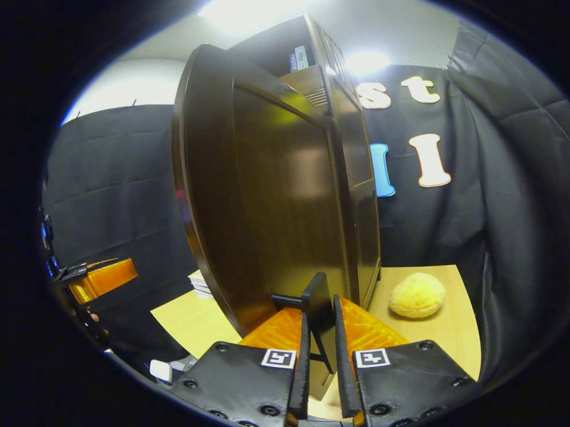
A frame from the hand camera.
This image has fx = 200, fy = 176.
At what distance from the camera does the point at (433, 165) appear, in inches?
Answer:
28.7in or so.
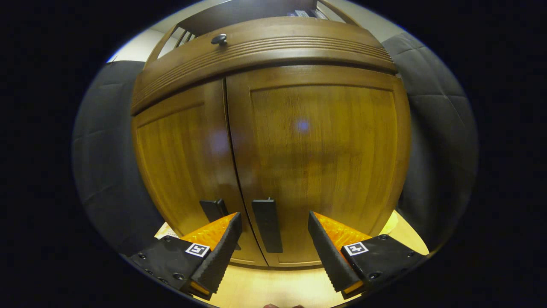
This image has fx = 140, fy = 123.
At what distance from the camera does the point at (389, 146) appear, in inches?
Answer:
5.7in or so.
